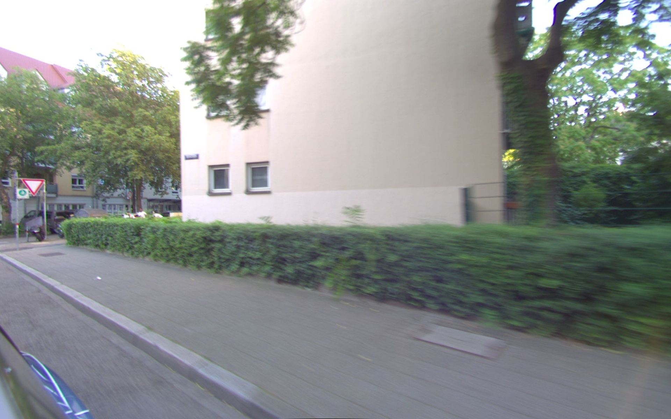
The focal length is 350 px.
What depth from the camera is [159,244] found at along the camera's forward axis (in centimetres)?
973

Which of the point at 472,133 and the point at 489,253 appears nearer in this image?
the point at 489,253

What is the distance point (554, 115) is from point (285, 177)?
792 centimetres

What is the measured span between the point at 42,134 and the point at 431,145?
100 ft

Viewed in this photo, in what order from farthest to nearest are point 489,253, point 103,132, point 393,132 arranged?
point 103,132 → point 393,132 → point 489,253

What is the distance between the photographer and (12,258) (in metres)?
12.4

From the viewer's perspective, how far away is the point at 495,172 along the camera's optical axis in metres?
9.72

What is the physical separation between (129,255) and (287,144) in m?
6.31

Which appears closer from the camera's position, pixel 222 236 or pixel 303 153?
pixel 222 236

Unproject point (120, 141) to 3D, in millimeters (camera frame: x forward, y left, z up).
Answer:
(23000, 13880, 4301)

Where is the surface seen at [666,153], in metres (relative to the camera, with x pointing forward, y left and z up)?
(12.56, -12.10, 1.93)

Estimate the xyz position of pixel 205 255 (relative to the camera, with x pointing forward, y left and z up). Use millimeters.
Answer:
(8250, 2949, -1094)

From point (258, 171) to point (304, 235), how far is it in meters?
7.28

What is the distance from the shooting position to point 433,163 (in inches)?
402

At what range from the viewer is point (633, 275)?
321cm

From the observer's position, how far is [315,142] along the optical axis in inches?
450

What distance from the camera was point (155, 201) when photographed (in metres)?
48.9

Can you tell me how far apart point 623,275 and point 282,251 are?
15.8 ft

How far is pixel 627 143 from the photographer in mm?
13334

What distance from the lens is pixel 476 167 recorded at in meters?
9.88

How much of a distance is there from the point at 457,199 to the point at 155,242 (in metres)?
8.83

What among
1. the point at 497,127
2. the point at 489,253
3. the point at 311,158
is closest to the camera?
the point at 489,253

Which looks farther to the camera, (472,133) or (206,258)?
(472,133)
